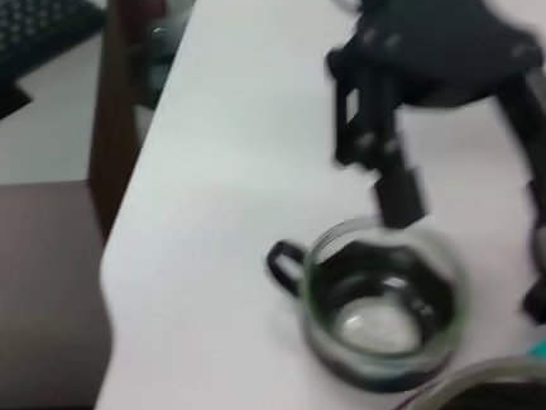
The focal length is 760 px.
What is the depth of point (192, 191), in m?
0.462
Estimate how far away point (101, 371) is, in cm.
102.3
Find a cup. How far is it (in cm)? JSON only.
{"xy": [382, 292], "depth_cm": 39.2}
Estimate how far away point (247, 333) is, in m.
0.396
